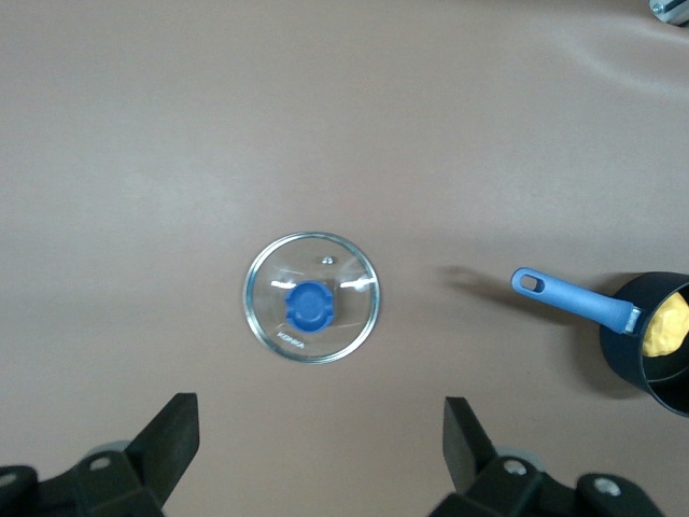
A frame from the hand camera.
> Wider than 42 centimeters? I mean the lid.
no
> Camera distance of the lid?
48.7 centimeters
